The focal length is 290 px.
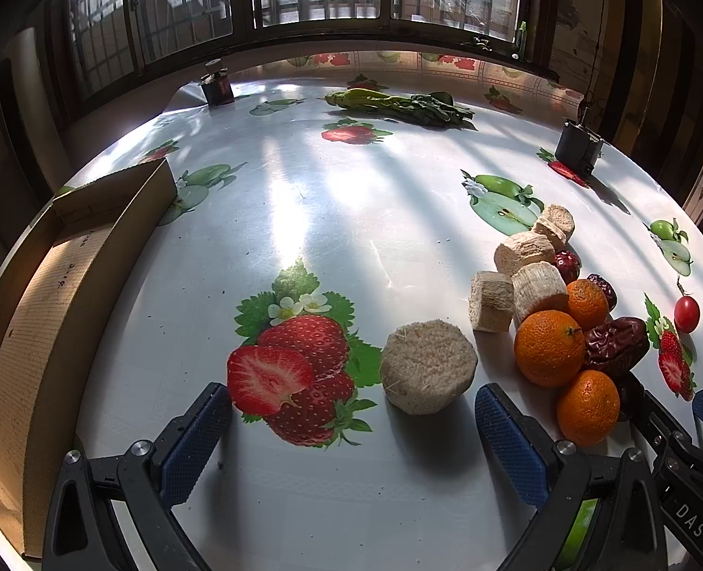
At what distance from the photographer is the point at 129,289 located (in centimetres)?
14.7

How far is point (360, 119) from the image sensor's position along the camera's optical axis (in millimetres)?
310

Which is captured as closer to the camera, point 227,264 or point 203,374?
point 203,374

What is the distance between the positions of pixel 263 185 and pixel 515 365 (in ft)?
0.68

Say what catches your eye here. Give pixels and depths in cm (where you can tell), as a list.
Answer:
- small dark jar (218, 87): 42.3 cm
- tablecloth (309, 209): 18.5 cm
- open cardboard box (50, 285)
- red tomato (687, 313)
- dark canister (578, 147): 24.0 cm

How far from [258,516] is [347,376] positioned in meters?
0.07

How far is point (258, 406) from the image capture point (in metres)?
0.11

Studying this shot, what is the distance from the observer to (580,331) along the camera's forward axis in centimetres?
9.6

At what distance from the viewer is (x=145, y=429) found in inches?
3.71

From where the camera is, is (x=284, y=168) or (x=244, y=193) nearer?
(x=244, y=193)

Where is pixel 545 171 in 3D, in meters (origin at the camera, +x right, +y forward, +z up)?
(0.211, 0.247, 0.128)

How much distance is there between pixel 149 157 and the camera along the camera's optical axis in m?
0.30

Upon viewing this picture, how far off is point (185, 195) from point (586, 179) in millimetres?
444

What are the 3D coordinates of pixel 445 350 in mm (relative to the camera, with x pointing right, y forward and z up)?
(31, 91, -22)

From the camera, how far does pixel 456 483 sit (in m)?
0.08

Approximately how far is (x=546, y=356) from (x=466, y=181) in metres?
0.17

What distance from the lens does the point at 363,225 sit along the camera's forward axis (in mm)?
174

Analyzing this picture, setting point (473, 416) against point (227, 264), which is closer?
point (473, 416)
